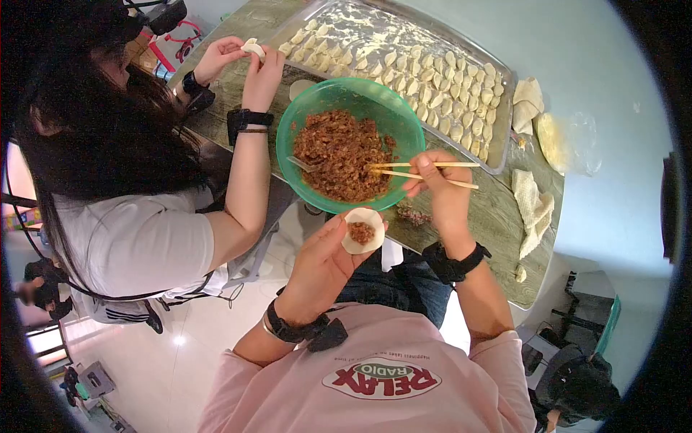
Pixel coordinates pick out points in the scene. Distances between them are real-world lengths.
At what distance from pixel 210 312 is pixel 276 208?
936 millimetres

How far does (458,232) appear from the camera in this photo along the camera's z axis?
249 mm

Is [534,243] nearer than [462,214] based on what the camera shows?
No

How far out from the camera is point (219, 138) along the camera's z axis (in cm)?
40.0

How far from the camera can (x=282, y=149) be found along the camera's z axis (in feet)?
1.086

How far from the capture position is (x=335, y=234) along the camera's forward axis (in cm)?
24.6

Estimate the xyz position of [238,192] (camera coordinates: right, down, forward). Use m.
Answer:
(-0.176, -0.026, 0.350)

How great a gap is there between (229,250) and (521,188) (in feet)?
2.010

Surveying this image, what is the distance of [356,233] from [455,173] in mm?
144

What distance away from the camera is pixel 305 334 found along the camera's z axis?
9.72 inches

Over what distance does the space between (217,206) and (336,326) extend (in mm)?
425

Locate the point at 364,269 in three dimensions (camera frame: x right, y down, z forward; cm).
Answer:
(6.0, 16.1, 56.0)

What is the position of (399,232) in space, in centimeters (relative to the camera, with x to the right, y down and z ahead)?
(10.7, 4.6, 39.8)

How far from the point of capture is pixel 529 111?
14.63 inches

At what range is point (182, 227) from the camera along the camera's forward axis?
24.2 centimetres

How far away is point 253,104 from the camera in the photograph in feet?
1.046

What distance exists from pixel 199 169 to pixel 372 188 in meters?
0.415

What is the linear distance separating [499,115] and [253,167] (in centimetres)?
59.0

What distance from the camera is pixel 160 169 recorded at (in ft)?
1.391
